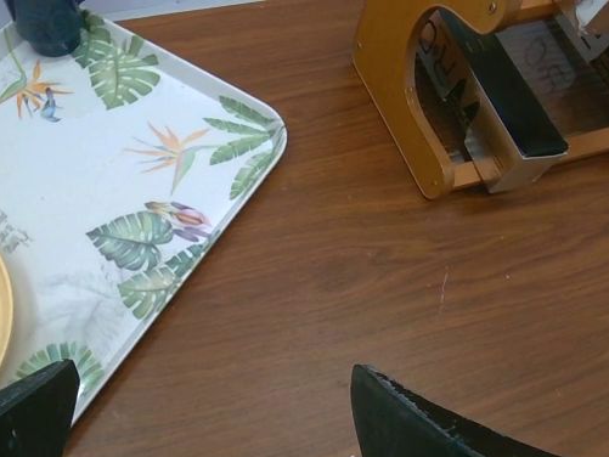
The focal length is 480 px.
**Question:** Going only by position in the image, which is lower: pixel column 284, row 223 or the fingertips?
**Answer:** The fingertips.

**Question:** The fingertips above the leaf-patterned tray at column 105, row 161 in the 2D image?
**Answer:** No.

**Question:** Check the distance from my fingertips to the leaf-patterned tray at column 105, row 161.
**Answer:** 32.8 centimeters.

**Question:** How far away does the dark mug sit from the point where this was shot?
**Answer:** 43.6 centimeters.

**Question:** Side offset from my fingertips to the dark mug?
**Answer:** Left: 16.6 centimeters.

